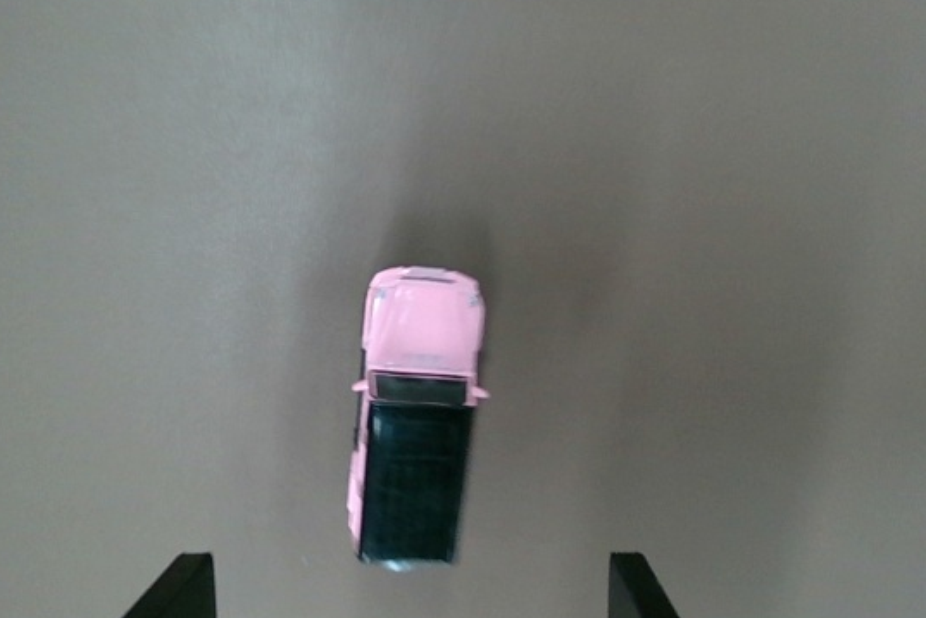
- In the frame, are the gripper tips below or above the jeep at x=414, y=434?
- below
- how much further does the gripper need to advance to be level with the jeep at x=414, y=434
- 106 millimetres
